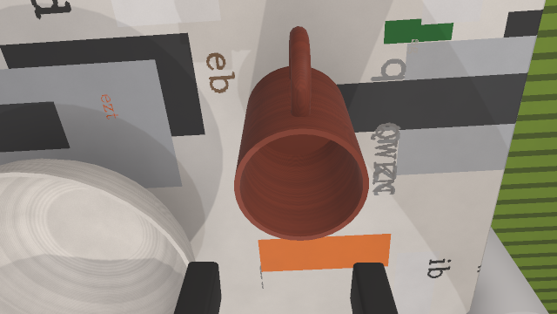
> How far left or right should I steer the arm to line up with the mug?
right: 1.0 cm
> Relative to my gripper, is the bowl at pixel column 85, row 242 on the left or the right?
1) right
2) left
2
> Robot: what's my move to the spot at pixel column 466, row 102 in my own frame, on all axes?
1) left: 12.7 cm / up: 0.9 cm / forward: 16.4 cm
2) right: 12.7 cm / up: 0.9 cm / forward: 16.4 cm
2
